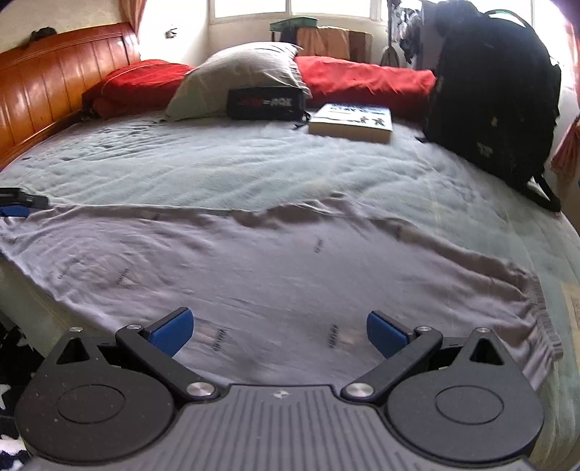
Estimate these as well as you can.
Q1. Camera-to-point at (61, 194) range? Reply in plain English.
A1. Roughly 371 mm.

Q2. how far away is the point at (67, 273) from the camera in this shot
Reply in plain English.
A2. I'd estimate 222 mm.

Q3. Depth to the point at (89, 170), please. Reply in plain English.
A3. Roughly 441 mm from the viewpoint.

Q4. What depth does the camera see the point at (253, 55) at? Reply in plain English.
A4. About 699 mm from the camera.

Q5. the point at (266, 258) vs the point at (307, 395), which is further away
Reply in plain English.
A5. The point at (266, 258) is more distant.

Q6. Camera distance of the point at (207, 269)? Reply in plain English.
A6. Estimated at 233 mm.

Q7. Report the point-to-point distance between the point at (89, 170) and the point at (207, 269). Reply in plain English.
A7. Close to 432 mm.

